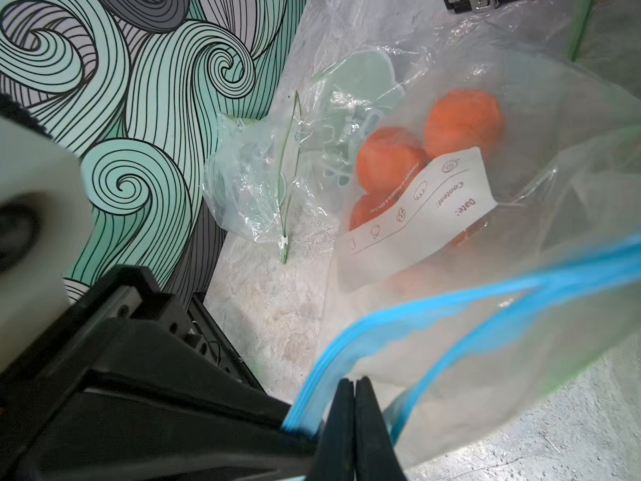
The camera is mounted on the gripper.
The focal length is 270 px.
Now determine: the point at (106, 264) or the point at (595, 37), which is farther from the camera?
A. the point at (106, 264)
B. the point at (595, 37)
A
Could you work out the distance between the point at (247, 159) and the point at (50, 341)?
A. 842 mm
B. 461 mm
B
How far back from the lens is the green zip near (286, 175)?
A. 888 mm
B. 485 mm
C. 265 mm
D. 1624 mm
B
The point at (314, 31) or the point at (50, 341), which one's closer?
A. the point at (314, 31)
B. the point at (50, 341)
B
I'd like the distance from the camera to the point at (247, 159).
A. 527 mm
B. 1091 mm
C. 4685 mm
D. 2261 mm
A
